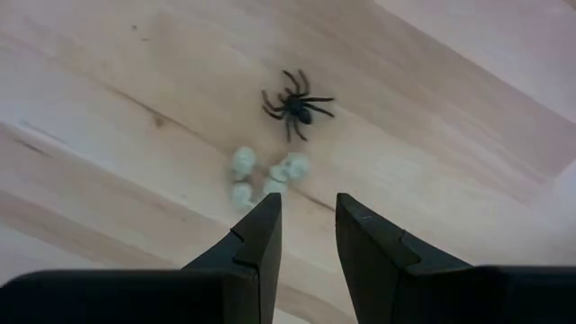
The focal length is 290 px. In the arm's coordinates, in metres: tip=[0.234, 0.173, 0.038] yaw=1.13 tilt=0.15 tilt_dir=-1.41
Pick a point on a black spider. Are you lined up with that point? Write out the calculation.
Black spider: pixel (297, 104)
Going straight down, the gripper lands at: (318, 161)
Offset right in the image ~ -0.011 m
Offset up in the image ~ 0.028 m
Image right, in the arm's axes = (cos(yaw), sin(yaw)) = (cos(1.13), sin(1.13)) = (0.427, 0.904)
Image up, in the arm's axes = (-sin(yaw), cos(yaw)) = (-0.904, 0.427)
Move = offset right * image right + offset up * image up = -0.011 * (0.427, 0.904) + 0.028 * (-0.904, 0.427) = (-0.030, 0.002) m
New position = tip + move = (0.234, 0.173) + (-0.030, 0.002) = (0.204, 0.175) m
Distance to move = sqrt((-0.030)**2 + 0.002**2) = 0.030 m
Lined up (within 0.02 m)? 0.030 >= 0.02, so no
